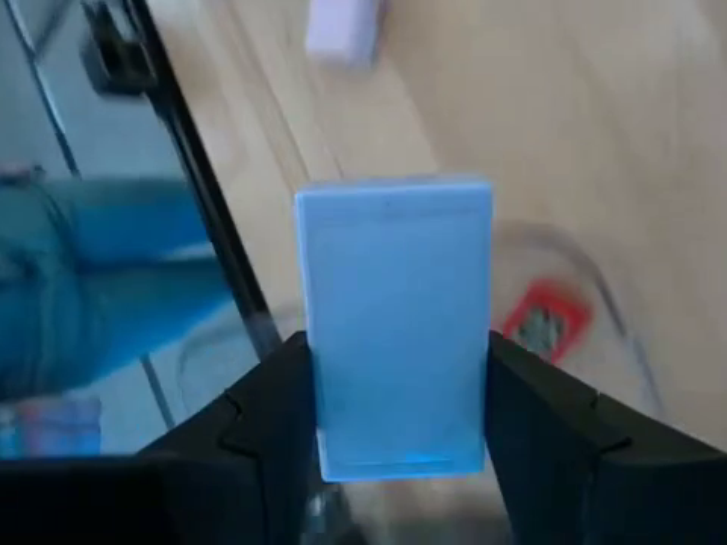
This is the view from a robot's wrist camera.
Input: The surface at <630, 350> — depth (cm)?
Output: 25.9
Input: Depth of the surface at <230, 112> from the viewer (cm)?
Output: 39.4
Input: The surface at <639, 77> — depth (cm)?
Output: 23.6
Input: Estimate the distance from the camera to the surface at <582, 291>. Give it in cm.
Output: 26.7
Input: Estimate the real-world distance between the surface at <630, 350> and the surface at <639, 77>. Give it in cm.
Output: 13.7
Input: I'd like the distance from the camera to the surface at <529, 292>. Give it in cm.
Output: 28.2
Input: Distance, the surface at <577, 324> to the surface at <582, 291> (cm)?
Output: 2.0
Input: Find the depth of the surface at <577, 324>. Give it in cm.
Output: 26.0
